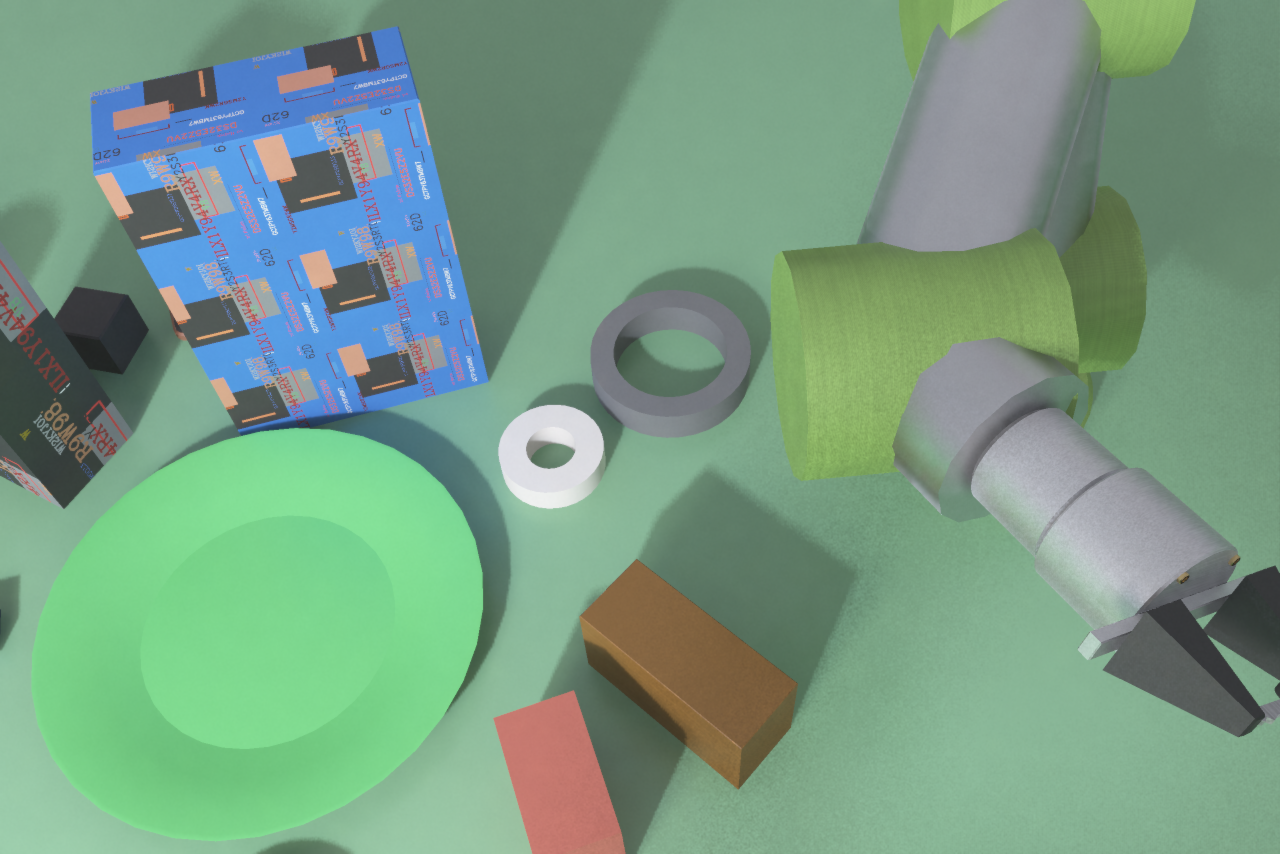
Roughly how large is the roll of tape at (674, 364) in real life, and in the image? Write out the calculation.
Actual size: about 10.5 cm
Endpoints: (591, 364), (749, 364)
Apparent size = 749 - 591 = 158 px
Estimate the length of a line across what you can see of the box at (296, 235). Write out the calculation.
Actual size: about 16.5 cm
Endpoints: (149, 272), (443, 200)
Apparent size = sqrt((443 - 149)^2 + (272 - 200)^2) = 303 px
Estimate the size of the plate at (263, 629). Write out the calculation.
Actual size: about 26.1 cm
Endpoints: (64, 772), (450, 496)
Apparent size = sqrt((450 - 64)^2 + (772 - 496)^2) = 475 px
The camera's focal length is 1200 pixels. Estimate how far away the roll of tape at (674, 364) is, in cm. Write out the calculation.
Depth = focal length * actual size / apparent size = 1200 * 10.5 / 158 = 79.7 cm
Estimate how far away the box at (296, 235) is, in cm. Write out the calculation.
Depth = focal length * actual size / apparent size = 1200 * 16.5 / 303 = 65.3 cm
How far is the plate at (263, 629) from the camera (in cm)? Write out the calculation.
Depth = focal length * actual size / apparent size = 1200 * 26.1 / 475 = 65.9 cm
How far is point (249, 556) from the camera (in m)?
0.749
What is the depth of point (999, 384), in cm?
49.0
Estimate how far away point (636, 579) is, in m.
0.661
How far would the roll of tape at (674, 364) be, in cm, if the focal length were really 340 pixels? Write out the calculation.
Depth = focal length * actual size / apparent size = 340 * 10.5 / 158 = 22.6 cm
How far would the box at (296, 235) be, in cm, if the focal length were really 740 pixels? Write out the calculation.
Depth = focal length * actual size / apparent size = 740 * 16.5 / 303 = 40.3 cm
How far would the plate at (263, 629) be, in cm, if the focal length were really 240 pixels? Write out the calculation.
Depth = focal length * actual size / apparent size = 240 * 26.1 / 475 = 13.2 cm
